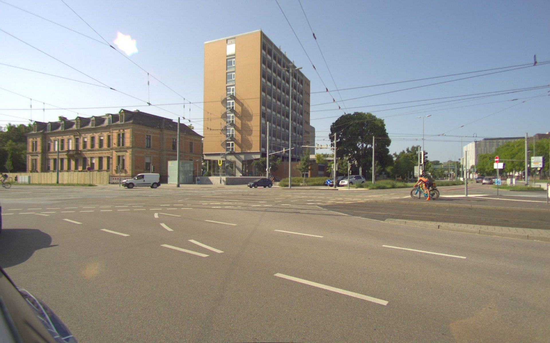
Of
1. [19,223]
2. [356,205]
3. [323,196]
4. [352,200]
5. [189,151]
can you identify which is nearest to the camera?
[19,223]

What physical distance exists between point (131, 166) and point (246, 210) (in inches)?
1825

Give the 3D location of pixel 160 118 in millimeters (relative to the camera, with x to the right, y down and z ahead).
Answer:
(-24107, -11161, 62420)

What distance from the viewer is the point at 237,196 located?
22.9 metres

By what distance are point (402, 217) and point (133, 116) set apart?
184 feet

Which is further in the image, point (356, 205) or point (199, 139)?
point (199, 139)

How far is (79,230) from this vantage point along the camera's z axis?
7.72 metres

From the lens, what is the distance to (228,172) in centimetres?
7594

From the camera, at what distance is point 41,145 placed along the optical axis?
2571 inches

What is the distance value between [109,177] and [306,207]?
170 ft

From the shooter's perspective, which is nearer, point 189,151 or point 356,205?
point 356,205

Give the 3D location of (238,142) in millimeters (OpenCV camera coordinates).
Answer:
(-8493, -7223, 75318)

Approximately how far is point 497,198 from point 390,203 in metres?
10.5

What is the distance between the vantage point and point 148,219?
32.5 ft

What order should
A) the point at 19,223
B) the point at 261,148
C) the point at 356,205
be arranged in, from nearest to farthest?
the point at 19,223
the point at 356,205
the point at 261,148

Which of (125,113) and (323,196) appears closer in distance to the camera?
(323,196)

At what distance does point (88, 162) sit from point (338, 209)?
200 feet

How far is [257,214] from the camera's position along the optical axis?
38.5 feet

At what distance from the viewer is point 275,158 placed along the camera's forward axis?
72.9 meters

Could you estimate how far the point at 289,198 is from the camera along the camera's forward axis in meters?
21.0

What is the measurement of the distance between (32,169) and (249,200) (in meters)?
72.8

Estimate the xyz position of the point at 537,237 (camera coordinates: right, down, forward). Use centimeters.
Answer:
(650, 160, 697)

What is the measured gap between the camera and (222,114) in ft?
243
